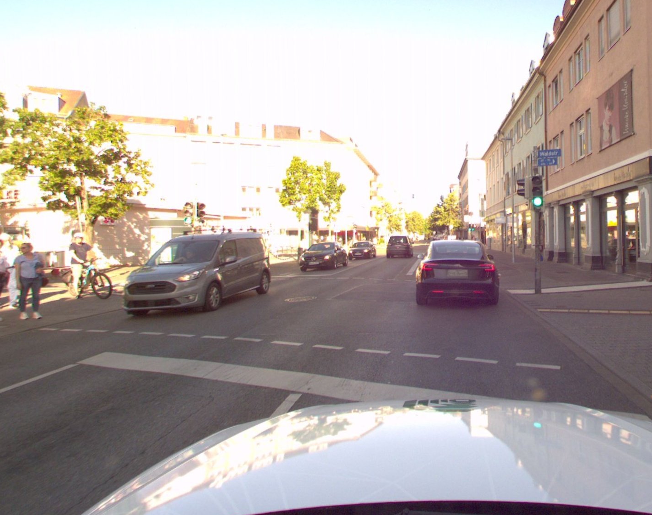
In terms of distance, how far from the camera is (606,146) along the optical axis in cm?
1445

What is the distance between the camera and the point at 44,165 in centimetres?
2151

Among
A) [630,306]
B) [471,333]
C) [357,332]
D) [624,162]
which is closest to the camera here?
[471,333]

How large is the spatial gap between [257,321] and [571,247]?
1827 centimetres

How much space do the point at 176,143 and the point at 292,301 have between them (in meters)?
62.3

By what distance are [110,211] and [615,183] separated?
2215 centimetres

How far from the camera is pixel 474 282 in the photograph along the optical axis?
857 centimetres

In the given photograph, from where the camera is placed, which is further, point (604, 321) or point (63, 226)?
point (63, 226)

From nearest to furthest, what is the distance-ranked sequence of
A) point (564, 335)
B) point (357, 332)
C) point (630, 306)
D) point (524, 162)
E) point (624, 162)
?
point (564, 335) → point (357, 332) → point (630, 306) → point (624, 162) → point (524, 162)

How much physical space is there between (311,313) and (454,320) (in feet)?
10.0

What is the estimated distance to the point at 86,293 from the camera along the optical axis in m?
14.8

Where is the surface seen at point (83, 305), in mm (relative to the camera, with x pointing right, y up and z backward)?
(-6271, -1235, -14159)

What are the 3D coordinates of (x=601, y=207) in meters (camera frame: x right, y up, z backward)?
(11.20, 1.98, -16.07)

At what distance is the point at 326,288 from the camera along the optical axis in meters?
14.3

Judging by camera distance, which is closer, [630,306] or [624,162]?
[630,306]

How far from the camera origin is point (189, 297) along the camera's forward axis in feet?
34.2

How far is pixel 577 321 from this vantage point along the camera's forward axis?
6981 millimetres

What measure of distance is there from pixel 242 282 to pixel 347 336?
5348 mm

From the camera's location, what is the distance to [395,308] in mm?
9695

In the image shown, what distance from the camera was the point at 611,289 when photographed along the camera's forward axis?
10.5 m

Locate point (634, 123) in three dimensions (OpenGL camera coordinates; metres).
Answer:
(9.86, 4.25, -12.25)

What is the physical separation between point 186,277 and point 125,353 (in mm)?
3231
